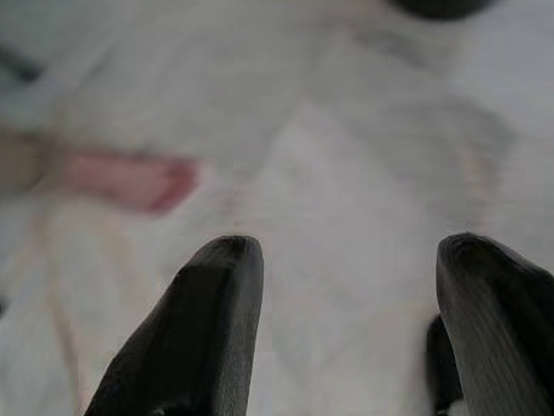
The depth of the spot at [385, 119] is 30.9 in.
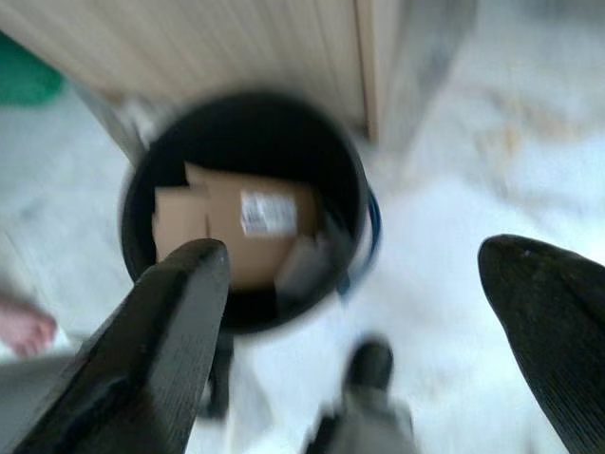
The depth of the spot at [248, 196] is 21.9 in.
